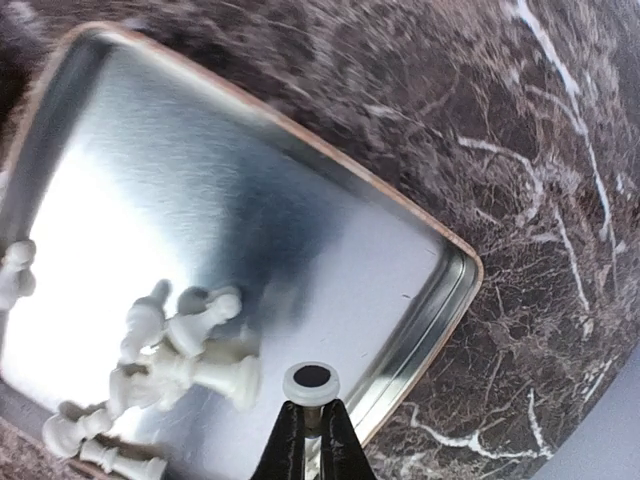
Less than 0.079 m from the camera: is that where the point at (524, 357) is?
No.
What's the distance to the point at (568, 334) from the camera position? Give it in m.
I'd estimate 0.160 m.
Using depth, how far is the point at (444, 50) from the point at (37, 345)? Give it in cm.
The distance is about 20.3 cm.
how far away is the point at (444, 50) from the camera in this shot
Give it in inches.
I'd say 4.4 in.
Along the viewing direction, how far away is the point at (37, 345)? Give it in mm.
About 106 mm from the camera.
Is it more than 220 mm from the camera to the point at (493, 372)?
No.
